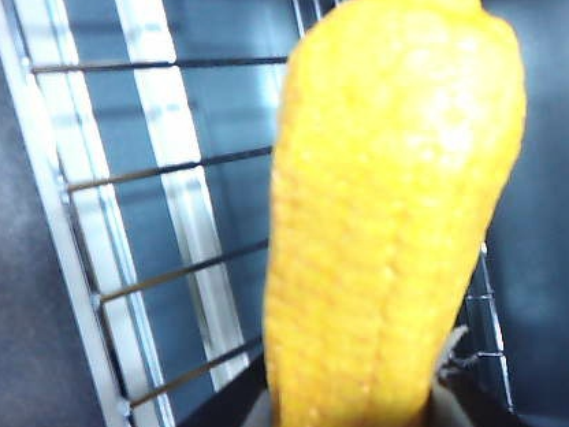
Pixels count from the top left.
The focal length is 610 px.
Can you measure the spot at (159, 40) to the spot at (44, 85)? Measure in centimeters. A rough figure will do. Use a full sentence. Taking depth into account, the spot at (159, 40) and the spot at (44, 85) are 5cm apart.
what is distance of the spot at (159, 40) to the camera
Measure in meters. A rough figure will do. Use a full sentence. From where the picture was taken, the spot at (159, 40) is about 0.24m away.
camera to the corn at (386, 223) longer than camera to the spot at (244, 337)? Nope
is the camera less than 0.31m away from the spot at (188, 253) Yep
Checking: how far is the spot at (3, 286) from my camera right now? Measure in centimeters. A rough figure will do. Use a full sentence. From the viewpoint of this photo, the spot at (3, 286) is 19cm away.
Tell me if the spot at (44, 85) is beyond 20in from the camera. Nope
